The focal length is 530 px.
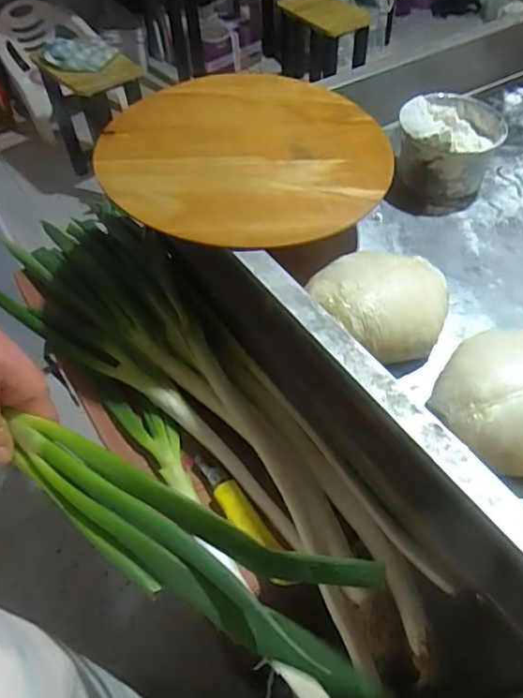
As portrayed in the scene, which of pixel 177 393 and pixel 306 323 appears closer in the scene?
pixel 306 323

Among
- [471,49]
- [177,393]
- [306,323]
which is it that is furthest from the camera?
[471,49]

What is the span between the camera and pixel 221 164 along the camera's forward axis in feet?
2.239

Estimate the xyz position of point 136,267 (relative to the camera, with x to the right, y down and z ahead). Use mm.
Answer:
(-168, -110, 767)

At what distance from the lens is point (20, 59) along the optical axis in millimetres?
2165

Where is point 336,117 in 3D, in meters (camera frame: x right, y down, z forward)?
(0.109, -0.318, 0.750)

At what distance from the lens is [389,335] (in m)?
0.560

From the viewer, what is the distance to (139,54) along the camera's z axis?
2.567 metres

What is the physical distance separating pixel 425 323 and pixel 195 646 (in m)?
0.924

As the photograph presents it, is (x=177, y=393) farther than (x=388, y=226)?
No

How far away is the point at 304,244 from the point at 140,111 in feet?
1.129

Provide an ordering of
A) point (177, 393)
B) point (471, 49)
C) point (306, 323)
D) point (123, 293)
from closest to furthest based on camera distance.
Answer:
1. point (306, 323)
2. point (177, 393)
3. point (123, 293)
4. point (471, 49)

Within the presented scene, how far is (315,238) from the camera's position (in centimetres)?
60.4

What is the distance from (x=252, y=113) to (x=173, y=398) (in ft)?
1.318

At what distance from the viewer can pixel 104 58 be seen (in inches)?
70.78

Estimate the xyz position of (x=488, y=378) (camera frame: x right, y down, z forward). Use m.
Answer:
(0.226, 0.031, 0.505)

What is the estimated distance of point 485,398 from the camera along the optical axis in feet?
1.620

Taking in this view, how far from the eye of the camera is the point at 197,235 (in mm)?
601

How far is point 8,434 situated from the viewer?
15.49 inches

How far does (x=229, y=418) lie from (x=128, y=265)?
27.3 centimetres

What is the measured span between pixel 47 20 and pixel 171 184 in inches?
82.22

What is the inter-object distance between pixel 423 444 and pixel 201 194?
38.7 cm
